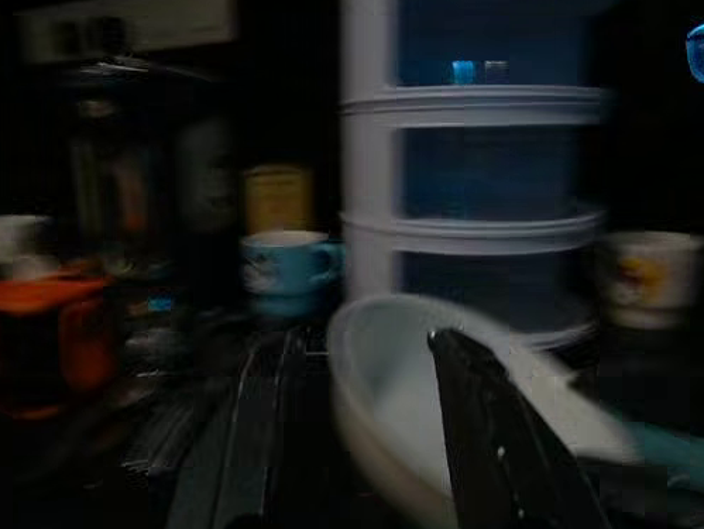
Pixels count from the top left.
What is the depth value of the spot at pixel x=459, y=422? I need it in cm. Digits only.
9.3
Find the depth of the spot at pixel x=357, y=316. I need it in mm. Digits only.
293
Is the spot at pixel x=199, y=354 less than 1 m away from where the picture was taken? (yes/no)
Yes
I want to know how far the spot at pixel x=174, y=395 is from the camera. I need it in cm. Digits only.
43.0
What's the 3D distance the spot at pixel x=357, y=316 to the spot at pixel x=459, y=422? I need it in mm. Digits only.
200
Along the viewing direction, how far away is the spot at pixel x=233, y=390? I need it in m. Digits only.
0.090
